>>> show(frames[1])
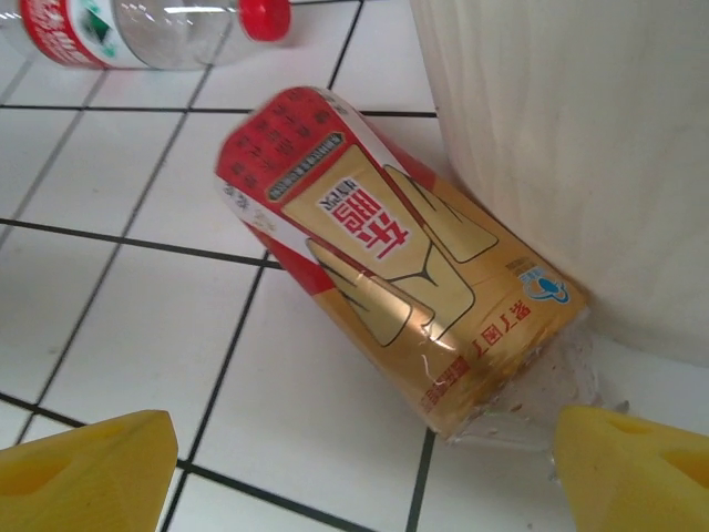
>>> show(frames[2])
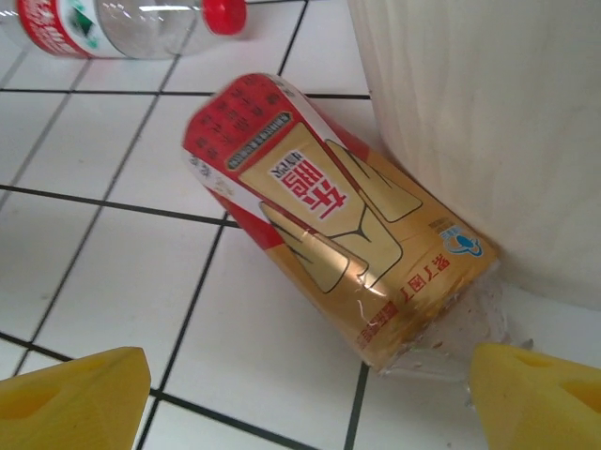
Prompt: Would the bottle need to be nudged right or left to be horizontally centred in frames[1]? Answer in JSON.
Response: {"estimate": "right"}

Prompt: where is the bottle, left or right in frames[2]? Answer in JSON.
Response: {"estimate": "left"}

